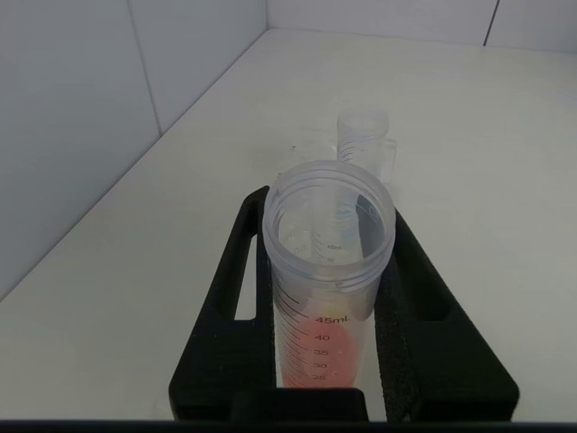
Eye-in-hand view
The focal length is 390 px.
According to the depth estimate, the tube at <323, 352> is 0.112 meters from the camera.
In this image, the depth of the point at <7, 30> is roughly 0.251 meters.
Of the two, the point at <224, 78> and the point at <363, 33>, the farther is the point at <363, 33>.
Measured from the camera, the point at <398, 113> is 0.485 meters away.
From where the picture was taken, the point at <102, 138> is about 0.355 meters away.
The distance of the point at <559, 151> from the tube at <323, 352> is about 0.439 meters.
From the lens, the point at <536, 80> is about 0.558 meters away.
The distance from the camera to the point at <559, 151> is 0.425 meters.
